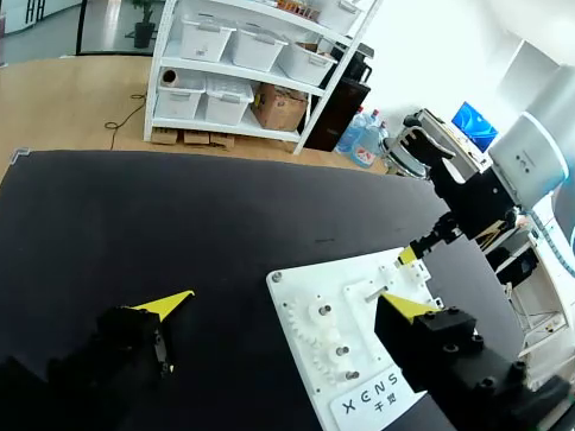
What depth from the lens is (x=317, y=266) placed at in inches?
13.42

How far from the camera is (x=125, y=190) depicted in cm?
28.5

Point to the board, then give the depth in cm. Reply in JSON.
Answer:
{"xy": [370, 343], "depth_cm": 28.4}

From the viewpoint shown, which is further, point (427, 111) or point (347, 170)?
point (427, 111)

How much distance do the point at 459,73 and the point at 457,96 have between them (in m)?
0.338

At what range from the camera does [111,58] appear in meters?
1.625

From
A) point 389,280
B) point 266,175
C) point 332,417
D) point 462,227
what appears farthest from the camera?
point 266,175

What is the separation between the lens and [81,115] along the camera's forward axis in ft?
3.696

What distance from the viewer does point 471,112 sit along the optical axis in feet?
7.352

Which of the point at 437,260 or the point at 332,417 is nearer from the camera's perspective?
the point at 332,417

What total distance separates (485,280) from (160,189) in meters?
0.844

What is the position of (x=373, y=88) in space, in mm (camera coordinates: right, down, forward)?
(855, -1245, 2138)

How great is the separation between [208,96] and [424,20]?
84.01 inches

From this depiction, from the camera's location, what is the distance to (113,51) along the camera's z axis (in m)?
1.574

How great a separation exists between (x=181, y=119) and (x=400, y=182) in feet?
4.086

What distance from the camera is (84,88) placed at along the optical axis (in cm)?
126.6

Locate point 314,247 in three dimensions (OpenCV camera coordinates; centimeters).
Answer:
(4.0, 4.8, 37.2)

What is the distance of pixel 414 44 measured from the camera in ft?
5.824
